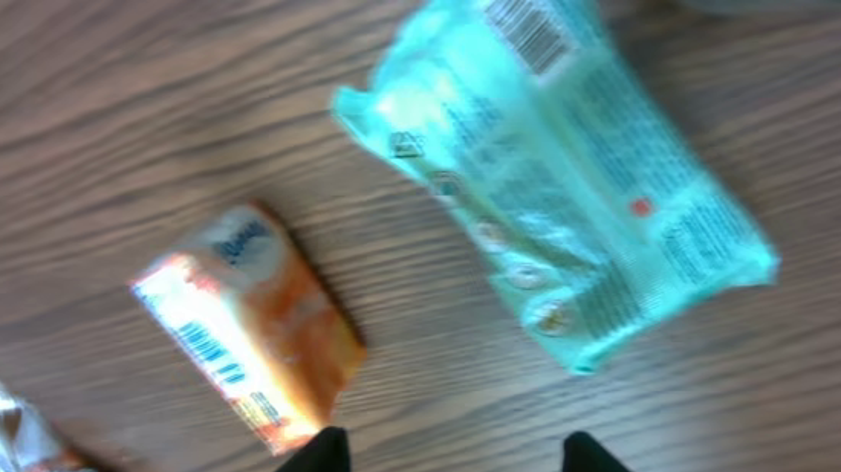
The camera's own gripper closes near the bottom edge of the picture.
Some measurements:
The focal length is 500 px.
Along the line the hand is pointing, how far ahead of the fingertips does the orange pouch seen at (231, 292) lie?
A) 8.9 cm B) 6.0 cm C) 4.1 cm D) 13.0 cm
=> B
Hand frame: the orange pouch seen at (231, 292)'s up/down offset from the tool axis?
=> Up: 0.4 cm.
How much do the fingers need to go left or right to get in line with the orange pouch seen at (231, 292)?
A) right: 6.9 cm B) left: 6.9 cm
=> B
